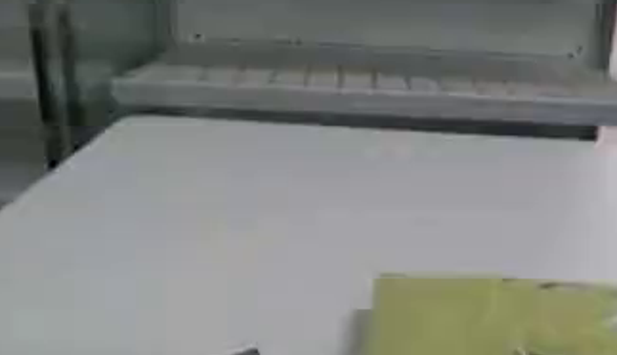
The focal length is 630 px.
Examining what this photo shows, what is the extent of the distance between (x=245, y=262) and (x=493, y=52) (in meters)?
1.112

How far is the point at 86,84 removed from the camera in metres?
0.955

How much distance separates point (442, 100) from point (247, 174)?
0.600 m

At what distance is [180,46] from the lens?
4.264 feet

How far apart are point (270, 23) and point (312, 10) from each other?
0.091 metres

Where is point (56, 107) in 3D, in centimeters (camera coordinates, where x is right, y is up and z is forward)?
(-35.6, 9.8, 92.8)

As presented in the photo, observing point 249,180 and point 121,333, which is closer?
point 121,333

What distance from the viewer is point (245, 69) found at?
3.685 feet

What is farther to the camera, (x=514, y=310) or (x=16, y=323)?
(x=16, y=323)

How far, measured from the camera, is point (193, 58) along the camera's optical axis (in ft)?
3.969

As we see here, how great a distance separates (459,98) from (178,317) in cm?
79.4

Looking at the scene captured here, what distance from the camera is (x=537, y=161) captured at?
52.6cm

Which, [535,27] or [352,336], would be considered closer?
[352,336]

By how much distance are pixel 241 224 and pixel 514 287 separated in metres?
0.187

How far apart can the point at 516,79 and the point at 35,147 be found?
1031 mm

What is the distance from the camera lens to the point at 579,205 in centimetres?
43.6

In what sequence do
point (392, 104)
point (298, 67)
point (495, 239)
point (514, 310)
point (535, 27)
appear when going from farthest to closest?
point (535, 27)
point (298, 67)
point (392, 104)
point (495, 239)
point (514, 310)

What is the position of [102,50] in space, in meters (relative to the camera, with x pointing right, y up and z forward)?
(-0.317, 0.195, 1.010)

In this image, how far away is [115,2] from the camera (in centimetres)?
106.6

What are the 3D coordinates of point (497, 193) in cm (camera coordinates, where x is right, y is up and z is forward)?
(13.9, -1.2, 45.2)

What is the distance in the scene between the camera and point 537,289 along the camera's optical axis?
25.4cm

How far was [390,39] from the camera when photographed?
4.367 ft

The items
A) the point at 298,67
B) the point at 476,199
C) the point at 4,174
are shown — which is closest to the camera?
the point at 476,199
